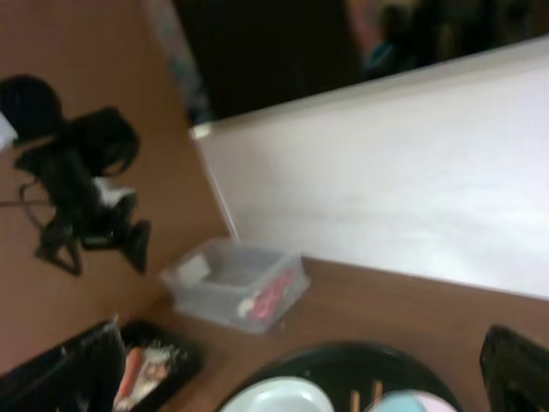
What distance separates the spot at pixel (109, 330) from the camera?
Options: 0.158 meters | 0.053 meters | 0.273 meters | 0.091 meters
-> 0.091 meters
What's the distance between the spot at pixel (364, 169) and the spot at pixel (241, 314)?
Options: 0.378 meters | 0.955 meters | 0.238 meters | 0.601 meters
-> 0.378 meters
please estimate depth for the spot at pixel (364, 169)
Options: 0.720 meters | 1.405 meters | 2.742 meters
-> 0.720 meters
The spot at pixel (479, 134) closer than 0.2 meters to the lens?
Options: No | Yes
-> No
The spot at pixel (153, 141) or the spot at pixel (241, 314), farther from camera?
Options: the spot at pixel (241, 314) | the spot at pixel (153, 141)
-> the spot at pixel (153, 141)
Check: the spot at pixel (238, 124) nearer than 2 meters to camera?
Options: Yes | No
-> Yes
